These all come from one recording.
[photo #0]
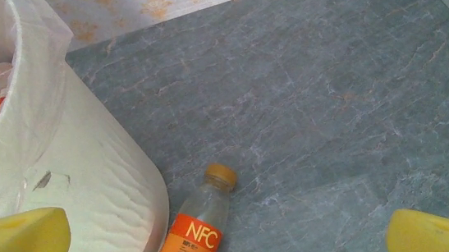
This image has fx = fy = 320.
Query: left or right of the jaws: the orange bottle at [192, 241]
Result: Left
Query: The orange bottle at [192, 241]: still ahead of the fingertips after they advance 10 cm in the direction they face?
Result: Yep
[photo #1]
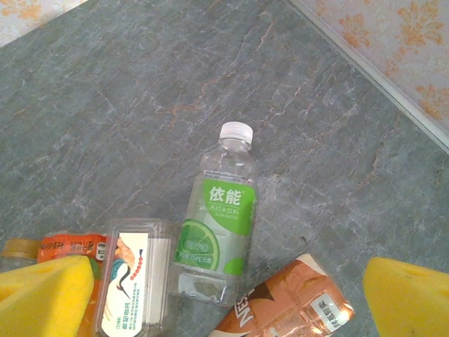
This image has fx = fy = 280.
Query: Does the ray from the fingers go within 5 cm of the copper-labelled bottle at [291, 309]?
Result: Nope
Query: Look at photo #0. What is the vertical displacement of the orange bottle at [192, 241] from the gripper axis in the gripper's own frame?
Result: Down: 21.1 cm
